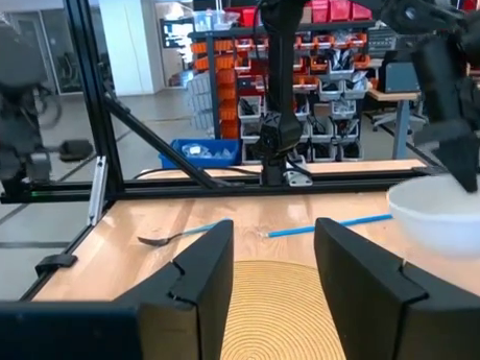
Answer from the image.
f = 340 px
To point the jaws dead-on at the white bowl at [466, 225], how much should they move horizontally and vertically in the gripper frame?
9.1 inches right, then 4.8 inches down
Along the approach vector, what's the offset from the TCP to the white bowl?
8.6 inches
